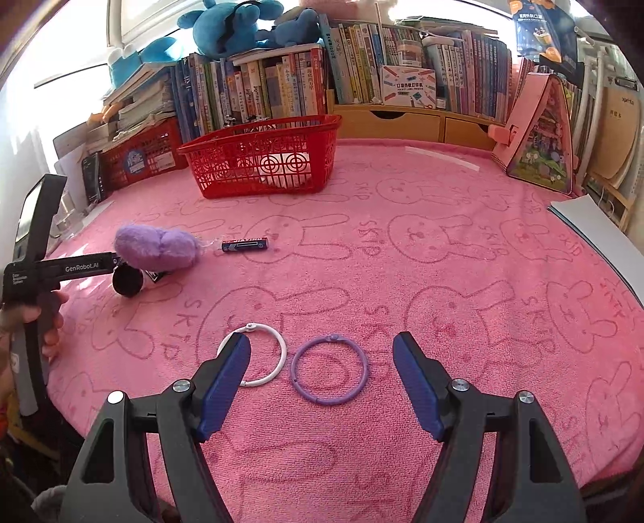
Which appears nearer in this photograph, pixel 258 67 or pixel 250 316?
pixel 250 316

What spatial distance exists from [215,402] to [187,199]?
35.2 centimetres

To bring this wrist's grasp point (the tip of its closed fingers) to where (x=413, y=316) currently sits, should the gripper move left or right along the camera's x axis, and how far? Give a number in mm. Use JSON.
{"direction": "right", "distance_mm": 58}

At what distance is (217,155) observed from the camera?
0.260m

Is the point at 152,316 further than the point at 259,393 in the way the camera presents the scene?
Yes

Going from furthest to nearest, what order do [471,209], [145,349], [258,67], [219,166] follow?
[258,67] > [219,166] > [471,209] > [145,349]

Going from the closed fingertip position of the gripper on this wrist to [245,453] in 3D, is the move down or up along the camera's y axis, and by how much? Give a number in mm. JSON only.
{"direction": "down", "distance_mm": 54}

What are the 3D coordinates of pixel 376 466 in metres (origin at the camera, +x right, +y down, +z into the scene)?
(0.026, 0.091, 0.087)

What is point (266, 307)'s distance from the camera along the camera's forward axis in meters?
0.166

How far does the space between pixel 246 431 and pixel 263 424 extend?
1.0 cm

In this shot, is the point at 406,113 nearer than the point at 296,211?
No

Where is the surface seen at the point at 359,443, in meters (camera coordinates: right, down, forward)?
(0.018, 0.083, 0.097)

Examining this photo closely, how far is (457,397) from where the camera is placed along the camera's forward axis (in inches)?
2.51

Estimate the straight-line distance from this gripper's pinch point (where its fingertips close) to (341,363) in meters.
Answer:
0.018

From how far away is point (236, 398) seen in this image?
119 mm

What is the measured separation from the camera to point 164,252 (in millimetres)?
164

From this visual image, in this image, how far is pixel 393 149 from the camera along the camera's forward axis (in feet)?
1.419

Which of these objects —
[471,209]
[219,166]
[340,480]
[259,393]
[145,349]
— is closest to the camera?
[340,480]

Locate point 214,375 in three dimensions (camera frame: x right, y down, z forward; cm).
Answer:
(-3.8, 3.7, 7.6)

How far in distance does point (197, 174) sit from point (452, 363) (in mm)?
347

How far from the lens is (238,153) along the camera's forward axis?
25.7cm

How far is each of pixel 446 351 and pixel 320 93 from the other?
51.4 cm

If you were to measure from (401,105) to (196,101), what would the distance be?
0.463 m

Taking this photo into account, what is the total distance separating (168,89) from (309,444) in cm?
69.0

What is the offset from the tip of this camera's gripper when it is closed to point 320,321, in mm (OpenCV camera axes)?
(-2, -5, 25)

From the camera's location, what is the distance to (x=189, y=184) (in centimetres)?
39.2

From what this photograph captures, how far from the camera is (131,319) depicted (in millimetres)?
161
